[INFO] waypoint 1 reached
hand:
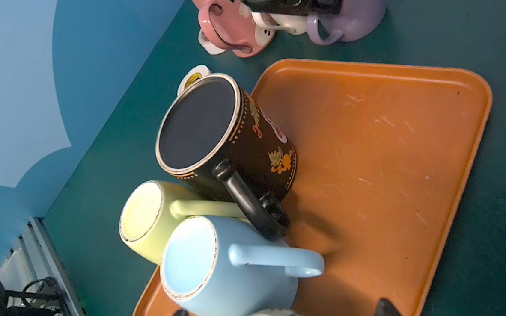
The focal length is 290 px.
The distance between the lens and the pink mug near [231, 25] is sixteen inches.
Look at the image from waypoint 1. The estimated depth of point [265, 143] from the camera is eleven inches.
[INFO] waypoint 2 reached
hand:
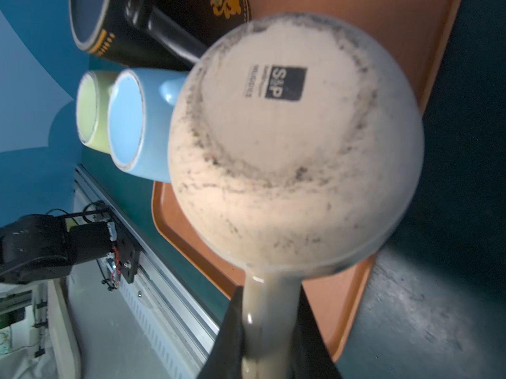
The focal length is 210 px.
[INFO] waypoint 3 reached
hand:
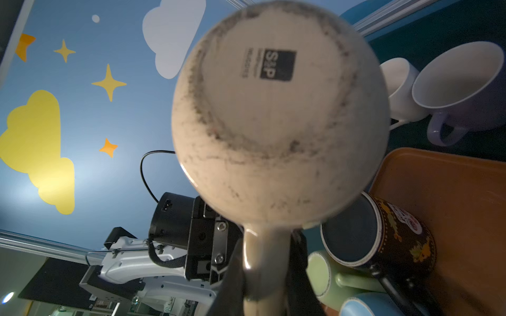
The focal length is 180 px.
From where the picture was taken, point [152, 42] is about twenty-three inches away.
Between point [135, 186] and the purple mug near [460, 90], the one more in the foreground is the purple mug near [460, 90].
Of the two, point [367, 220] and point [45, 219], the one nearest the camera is point [367, 220].
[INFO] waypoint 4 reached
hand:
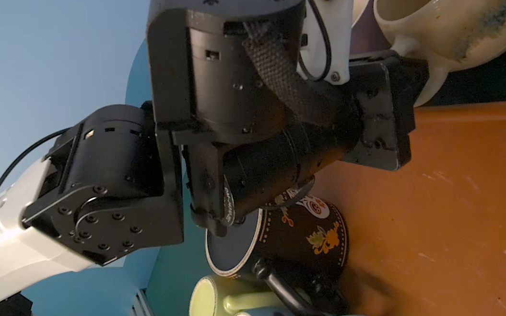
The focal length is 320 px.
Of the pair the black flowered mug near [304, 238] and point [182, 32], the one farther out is the black flowered mug near [304, 238].
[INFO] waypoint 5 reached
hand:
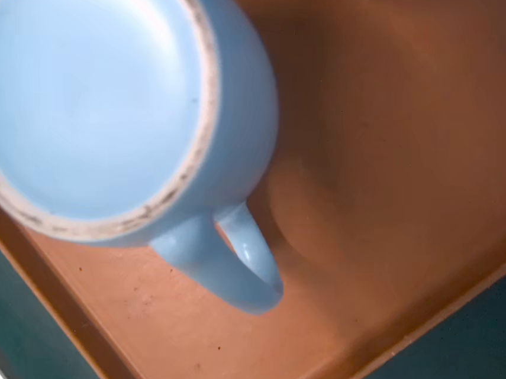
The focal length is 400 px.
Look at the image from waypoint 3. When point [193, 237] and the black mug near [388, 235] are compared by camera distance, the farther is the black mug near [388, 235].
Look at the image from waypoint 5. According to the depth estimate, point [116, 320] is eight inches from the camera.
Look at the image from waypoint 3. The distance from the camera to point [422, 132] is thirteen inches.
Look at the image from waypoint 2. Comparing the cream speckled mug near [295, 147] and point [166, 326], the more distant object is point [166, 326].
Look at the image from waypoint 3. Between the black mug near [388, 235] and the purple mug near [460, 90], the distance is nine inches.
